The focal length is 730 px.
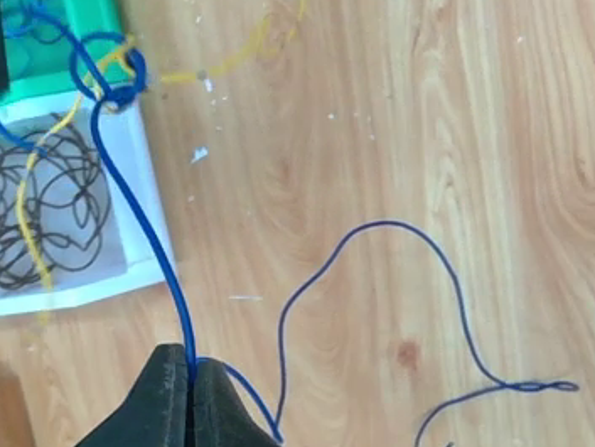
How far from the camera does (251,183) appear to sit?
0.44 metres

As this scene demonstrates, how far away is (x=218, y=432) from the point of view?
95 millimetres

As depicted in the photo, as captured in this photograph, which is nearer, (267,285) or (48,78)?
(48,78)

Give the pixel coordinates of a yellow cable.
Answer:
(71, 112)

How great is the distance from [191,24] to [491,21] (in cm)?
16.9

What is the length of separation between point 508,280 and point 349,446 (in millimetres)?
140

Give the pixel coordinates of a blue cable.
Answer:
(142,218)

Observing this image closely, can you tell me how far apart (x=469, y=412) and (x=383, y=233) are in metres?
0.11

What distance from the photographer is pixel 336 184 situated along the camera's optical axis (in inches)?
16.84

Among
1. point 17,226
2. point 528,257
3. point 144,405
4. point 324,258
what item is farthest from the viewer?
point 17,226

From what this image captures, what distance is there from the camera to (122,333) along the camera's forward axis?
19.43 inches

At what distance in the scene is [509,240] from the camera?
0.40 meters

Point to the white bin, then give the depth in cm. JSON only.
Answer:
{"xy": [7, 304], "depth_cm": 42.6}

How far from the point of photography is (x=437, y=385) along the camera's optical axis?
42.7cm

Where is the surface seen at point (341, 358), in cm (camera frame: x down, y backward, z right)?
(8.2, -44.4, 2.5)

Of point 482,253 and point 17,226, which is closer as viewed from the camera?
point 482,253

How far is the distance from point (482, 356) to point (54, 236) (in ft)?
0.91

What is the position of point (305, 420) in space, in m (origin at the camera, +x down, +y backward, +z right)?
(0.125, -0.458, 0.004)

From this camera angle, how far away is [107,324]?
49.7 cm

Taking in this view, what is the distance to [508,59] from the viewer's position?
0.39 metres
